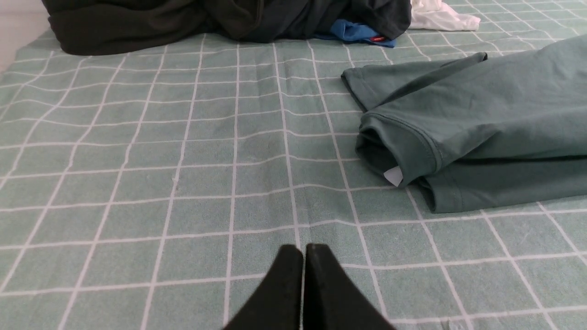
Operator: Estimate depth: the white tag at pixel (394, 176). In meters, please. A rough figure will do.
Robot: About 0.31 meters
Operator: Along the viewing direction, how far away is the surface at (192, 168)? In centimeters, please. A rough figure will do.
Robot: About 35 centimeters
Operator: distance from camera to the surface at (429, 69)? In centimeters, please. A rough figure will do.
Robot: About 48 centimeters
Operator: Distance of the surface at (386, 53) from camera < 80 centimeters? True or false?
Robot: True
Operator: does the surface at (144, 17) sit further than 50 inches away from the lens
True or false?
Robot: False
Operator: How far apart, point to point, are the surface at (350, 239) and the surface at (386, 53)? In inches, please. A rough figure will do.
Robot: About 13 inches
